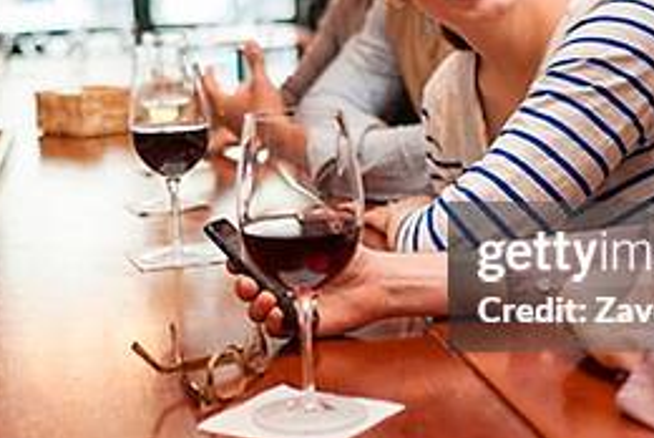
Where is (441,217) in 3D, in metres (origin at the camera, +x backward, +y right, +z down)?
(-1.42, 0.11, 0.00)

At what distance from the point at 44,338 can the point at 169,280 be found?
242mm

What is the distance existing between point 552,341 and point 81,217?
33.9 inches

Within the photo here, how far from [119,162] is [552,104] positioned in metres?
1.06

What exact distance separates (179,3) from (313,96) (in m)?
5.79

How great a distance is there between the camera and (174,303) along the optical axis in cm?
136

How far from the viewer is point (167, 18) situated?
837 centimetres

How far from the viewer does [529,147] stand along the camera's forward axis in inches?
56.3

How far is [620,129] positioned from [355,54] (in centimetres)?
144

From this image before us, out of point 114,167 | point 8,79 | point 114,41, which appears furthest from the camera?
point 114,41

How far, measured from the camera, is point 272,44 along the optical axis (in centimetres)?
706

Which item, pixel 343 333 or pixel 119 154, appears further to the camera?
pixel 119 154

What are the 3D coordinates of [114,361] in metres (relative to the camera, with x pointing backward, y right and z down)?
(-1.16, -0.17, 0.11)

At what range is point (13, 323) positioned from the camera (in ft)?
4.24

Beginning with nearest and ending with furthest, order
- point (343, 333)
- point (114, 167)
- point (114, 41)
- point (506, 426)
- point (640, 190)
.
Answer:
point (506, 426) → point (343, 333) → point (640, 190) → point (114, 167) → point (114, 41)

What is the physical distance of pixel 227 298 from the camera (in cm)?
136

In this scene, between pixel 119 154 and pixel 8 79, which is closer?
pixel 119 154

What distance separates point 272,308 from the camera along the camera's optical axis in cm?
116

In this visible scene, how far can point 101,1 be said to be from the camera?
8.33 m

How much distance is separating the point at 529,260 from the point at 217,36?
6886 millimetres

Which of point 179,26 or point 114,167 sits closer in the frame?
point 114,167

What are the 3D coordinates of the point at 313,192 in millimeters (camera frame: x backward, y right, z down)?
(-1041, -10, -19)

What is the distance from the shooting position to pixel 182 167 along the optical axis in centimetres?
156
